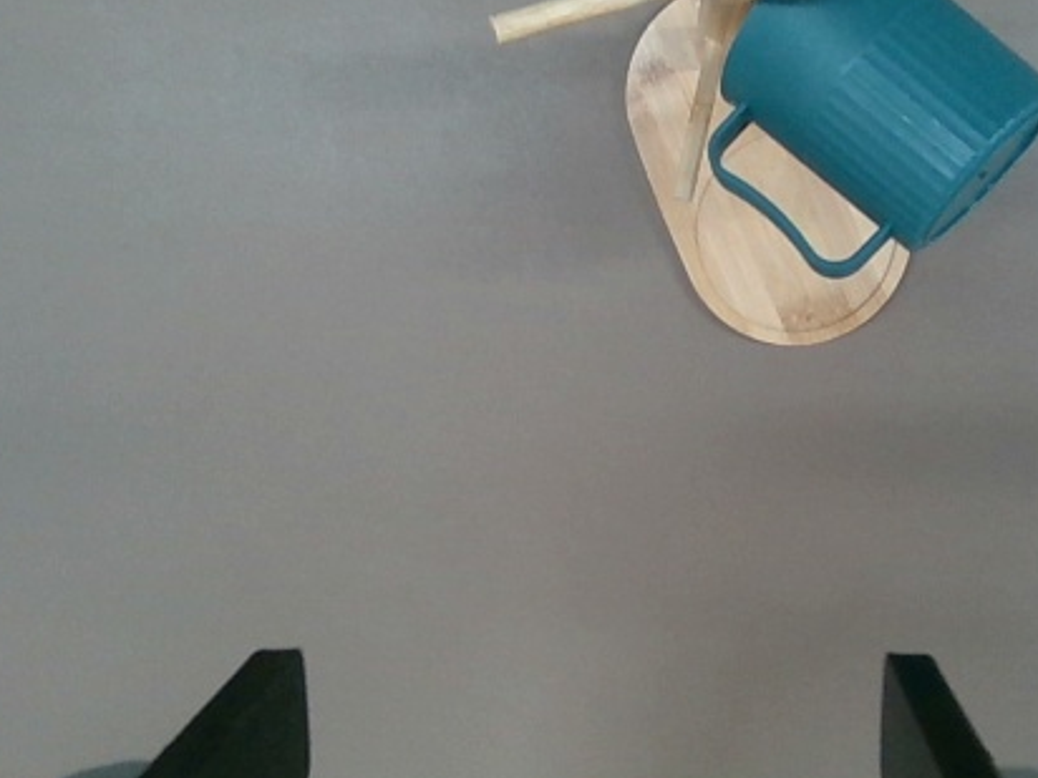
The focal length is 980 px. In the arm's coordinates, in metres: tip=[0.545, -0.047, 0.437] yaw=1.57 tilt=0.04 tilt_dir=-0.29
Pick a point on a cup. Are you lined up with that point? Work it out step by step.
Cup: at (857, 66)
Spot straight below the gripper: (648, 352)
Offset right in the image ≈ 0.079 m
Offset up in the image ≈ 0.130 m
Image right, in the arm's axes = (cos(yaw), sin(yaw)) = (cos(1.57), sin(1.57)) = (0.001, 1.000)
Image up, in the arm's axes = (-sin(yaw), cos(yaw)) = (-1.000, 0.001)
Move = offset right × image right + offset up × image up = 0.079 × (0.001, 1.000) + 0.130 × (-1.000, 0.001) = (-0.130, 0.079) m
Goal = tip + move = (0.545, -0.047) + (-0.130, 0.079) = (0.415, 0.032) m
Length of the move = √((-0.130)² + 0.079²) = 0.152 m
Lined up (within 0.02 m)? 0.152 ≥ 0.02, so no
